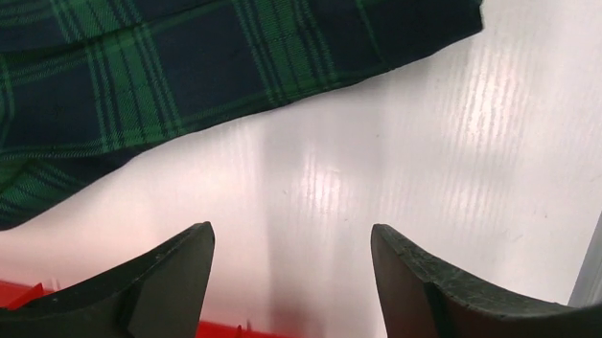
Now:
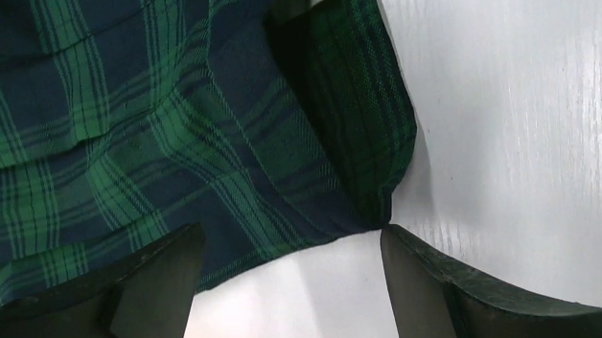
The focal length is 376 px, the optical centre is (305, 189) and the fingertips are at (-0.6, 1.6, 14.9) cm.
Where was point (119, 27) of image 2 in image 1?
out of view
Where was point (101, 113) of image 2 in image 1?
out of view
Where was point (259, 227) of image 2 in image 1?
[283, 58]
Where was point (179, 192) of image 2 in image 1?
[185, 3]
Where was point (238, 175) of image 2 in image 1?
out of view
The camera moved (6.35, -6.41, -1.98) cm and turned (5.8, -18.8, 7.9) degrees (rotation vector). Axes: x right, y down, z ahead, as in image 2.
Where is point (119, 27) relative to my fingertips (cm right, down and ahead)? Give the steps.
In image 1: out of view, so can't triangulate
Estimated depth ≈ 19.0 cm
Right of the camera ≈ -9.5 cm
Down from the camera ≈ -8.3 cm
Offset = (right, down, depth) - fingertips = (-9.5, -8.3, 19.0) - (-0.6, 1.6, 14.9) = (-8.9, -9.9, 4.1) cm
If I closed now, would that point be between the fingertips? no
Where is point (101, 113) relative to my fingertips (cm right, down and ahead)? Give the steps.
In image 1: out of view, so can't triangulate
Estimated depth ≈ 21.2 cm
Right of the camera = (x - centre x) × depth / focal length = (101 - 305) × 21.2 / 376 = -11.5 cm
Down from the camera = (y - centre y) × depth / focal length = (113 - 189) × 21.2 / 376 = -4.3 cm
Offset = (right, down, depth) - fingertips = (-11.5, -4.3, 21.2) - (-0.6, 1.6, 14.9) = (-10.9, -5.9, 6.3) cm
If I closed now, would that point be between the fingertips? no
